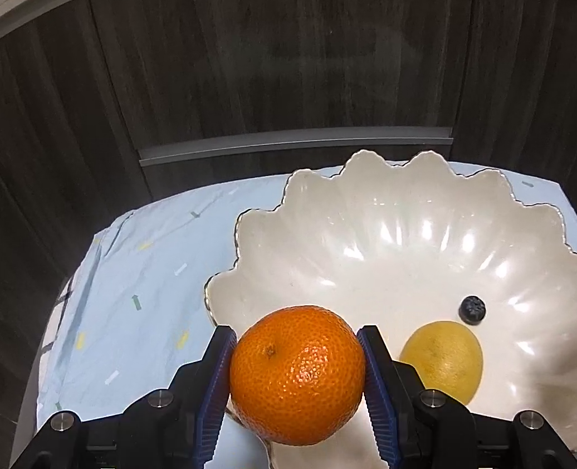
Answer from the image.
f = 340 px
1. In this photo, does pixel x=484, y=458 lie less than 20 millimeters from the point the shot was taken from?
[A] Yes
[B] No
[B] No
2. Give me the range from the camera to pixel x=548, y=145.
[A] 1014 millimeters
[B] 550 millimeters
[B] 550 millimeters
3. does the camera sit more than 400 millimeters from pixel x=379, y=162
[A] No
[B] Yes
[A] No
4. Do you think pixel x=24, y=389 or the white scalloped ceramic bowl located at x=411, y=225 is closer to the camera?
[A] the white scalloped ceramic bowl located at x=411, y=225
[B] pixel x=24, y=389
[A] the white scalloped ceramic bowl located at x=411, y=225
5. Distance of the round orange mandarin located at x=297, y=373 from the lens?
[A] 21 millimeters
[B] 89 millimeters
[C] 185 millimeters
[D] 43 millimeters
[B] 89 millimeters
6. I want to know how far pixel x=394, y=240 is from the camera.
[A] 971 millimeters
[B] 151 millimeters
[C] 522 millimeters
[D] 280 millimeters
[D] 280 millimeters
